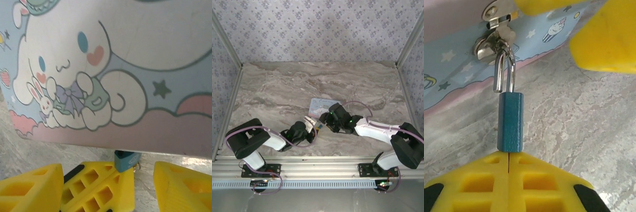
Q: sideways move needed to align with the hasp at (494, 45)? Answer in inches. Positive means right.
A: -0.2
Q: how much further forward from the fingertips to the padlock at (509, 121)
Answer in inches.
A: 0.2
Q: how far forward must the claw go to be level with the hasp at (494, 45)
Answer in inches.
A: 0.8
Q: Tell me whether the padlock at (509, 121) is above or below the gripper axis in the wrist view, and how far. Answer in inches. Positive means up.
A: 0.7
